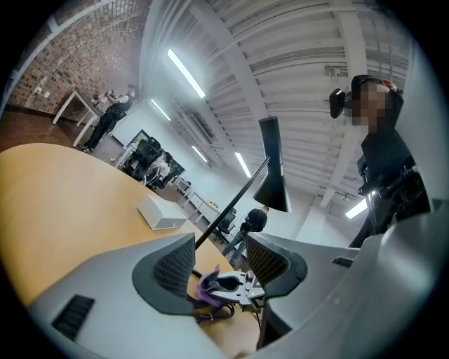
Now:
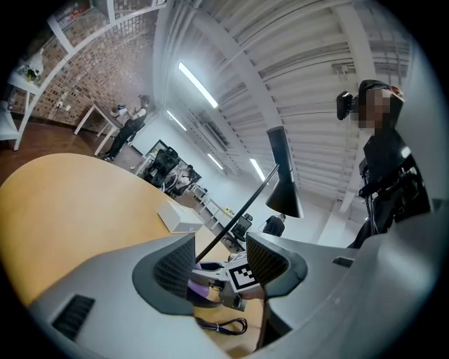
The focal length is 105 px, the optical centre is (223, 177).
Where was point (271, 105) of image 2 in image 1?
[259, 100]
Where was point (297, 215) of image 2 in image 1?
[285, 209]
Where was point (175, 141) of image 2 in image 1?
[157, 131]
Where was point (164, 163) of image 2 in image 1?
[146, 155]
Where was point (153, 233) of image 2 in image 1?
[133, 231]
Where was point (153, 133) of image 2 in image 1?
[136, 123]
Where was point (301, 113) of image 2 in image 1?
[288, 110]
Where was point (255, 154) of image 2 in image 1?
[240, 148]
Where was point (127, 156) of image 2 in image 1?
[107, 147]
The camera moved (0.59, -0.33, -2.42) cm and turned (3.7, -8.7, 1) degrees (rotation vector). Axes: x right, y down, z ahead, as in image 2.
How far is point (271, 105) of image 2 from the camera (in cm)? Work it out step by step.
Match in image 1: (259, 100)
Lens distortion: too large to triangulate
Estimated depth: about 163.5 cm
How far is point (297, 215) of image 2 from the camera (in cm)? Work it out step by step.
Match in image 1: (285, 209)
Lens distortion: too large to triangulate
Estimated depth: about 26.0 cm
